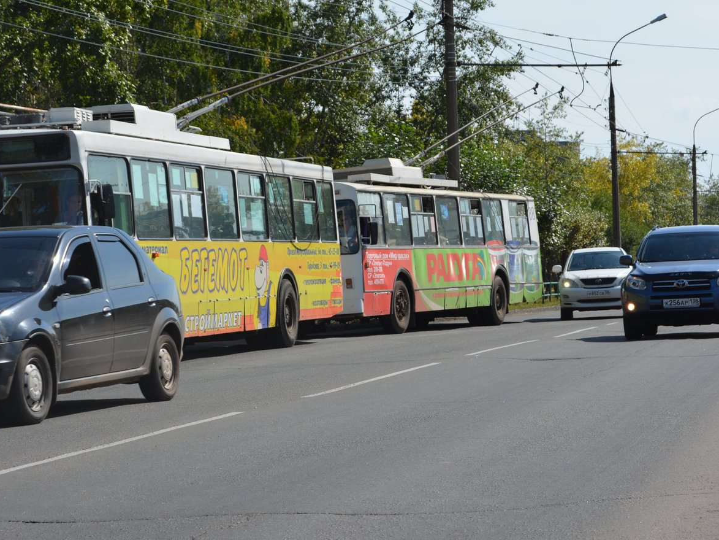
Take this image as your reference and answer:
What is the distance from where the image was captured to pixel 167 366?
42.2ft

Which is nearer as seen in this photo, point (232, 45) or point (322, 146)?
point (232, 45)

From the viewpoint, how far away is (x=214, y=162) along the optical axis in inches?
764

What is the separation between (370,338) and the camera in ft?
80.9

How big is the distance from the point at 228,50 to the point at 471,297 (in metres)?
27.1

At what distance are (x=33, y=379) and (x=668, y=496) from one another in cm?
576

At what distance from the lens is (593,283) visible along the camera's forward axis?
3111cm

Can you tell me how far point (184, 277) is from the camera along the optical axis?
18029mm

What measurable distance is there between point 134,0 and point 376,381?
26429 millimetres

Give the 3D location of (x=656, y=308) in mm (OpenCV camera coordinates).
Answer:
(4821, 622, 20617)

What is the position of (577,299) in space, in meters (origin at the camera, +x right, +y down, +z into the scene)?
(5.28, 0.72, 30.83)

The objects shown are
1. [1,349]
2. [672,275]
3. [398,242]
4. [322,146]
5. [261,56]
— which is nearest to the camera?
[1,349]

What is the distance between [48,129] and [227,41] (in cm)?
3984

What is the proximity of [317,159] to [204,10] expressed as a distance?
13.7 meters

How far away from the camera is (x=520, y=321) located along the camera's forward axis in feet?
105

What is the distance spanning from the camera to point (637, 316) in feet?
67.9

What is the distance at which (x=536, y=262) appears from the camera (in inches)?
1350

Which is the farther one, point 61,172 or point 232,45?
point 232,45

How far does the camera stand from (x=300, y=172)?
75.3ft

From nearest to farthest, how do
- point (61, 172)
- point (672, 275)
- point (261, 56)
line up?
point (61, 172)
point (672, 275)
point (261, 56)

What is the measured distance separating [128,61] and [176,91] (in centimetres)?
514

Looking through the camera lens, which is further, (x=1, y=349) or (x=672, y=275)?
(x=672, y=275)

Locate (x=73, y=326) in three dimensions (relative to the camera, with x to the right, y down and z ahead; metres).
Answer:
(-2.46, 0.49, 11.09)
